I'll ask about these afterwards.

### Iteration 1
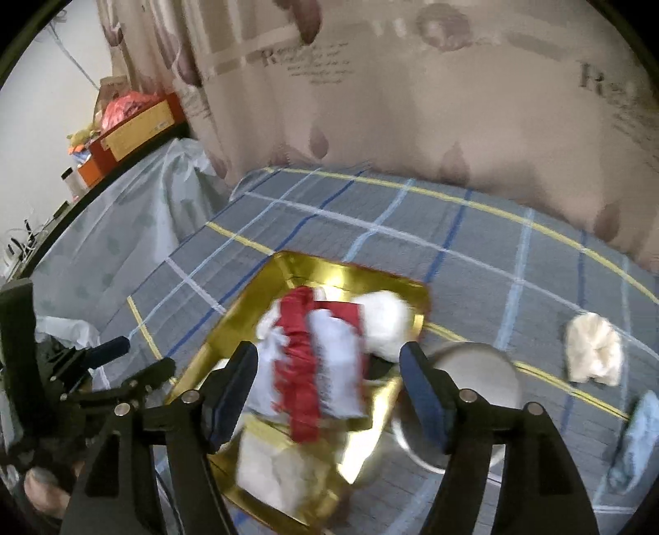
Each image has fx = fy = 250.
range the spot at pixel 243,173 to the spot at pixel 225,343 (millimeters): 485
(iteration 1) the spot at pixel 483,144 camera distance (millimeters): 279

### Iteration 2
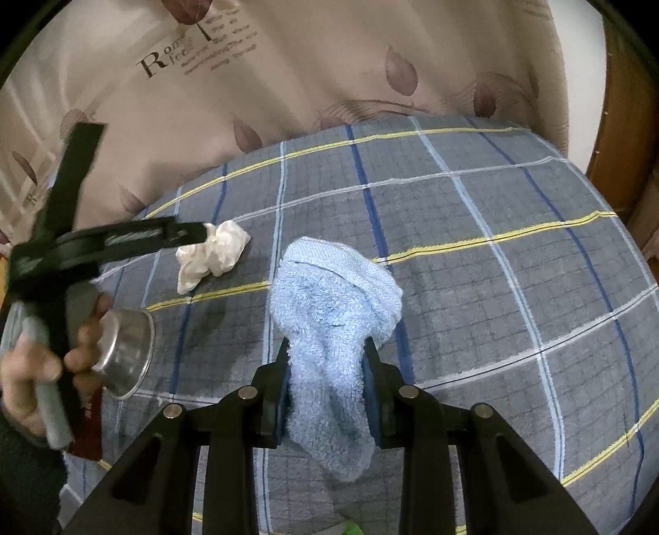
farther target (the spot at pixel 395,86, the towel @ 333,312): spot at pixel 395,86
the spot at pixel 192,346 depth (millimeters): 218

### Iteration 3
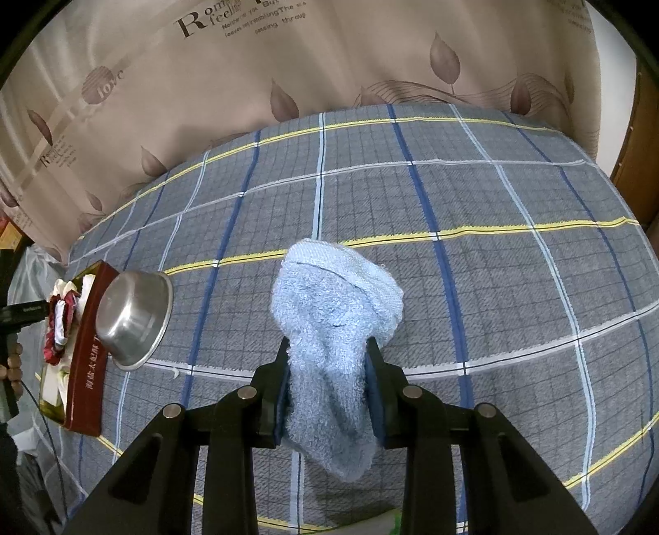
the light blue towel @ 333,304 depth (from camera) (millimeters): 107
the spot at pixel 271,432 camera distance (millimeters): 63

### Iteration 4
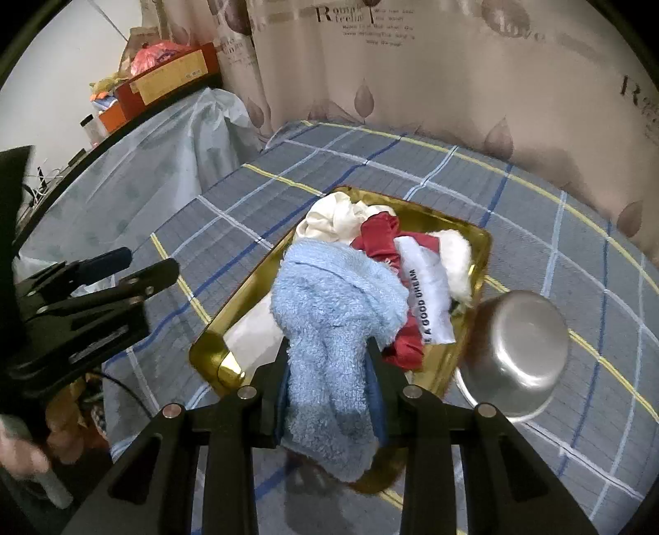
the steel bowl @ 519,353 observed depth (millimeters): 143
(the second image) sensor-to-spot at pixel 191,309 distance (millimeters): 245

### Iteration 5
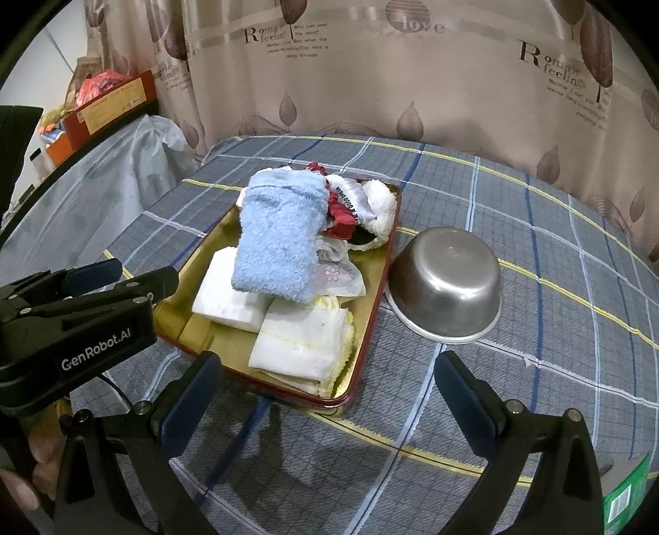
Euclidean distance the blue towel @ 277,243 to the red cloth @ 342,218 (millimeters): 56
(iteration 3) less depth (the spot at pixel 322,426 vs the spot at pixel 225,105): spot at pixel 322,426
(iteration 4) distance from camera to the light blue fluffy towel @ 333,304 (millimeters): 111
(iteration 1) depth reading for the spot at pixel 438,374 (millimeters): 85
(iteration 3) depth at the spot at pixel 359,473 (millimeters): 93
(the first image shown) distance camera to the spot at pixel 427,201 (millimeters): 363
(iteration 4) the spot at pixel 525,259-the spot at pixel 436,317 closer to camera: spot at pixel 436,317
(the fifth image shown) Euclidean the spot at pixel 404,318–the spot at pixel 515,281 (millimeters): 146
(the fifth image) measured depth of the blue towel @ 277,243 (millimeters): 177
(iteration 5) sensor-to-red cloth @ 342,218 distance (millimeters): 196
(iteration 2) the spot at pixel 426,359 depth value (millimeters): 159
